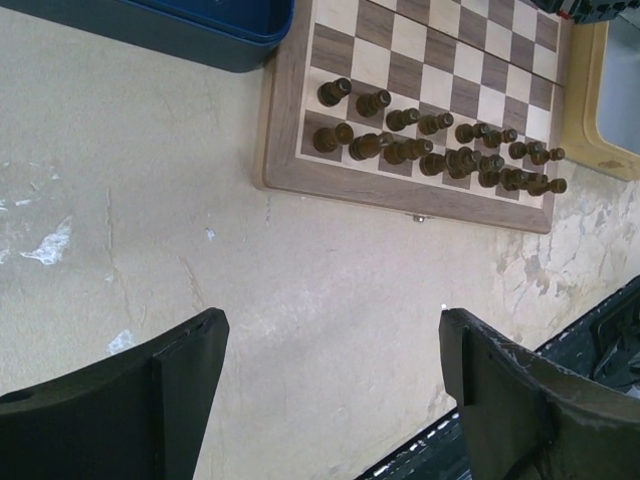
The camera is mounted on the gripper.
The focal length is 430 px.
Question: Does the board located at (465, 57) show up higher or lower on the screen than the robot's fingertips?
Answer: Higher

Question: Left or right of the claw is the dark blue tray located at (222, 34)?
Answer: Left

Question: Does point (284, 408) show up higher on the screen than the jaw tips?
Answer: No

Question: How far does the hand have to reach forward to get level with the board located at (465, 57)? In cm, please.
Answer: ~27.3 centimetres

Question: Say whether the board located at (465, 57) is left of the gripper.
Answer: No

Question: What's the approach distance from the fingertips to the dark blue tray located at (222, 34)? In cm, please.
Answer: ~16.1 centimetres

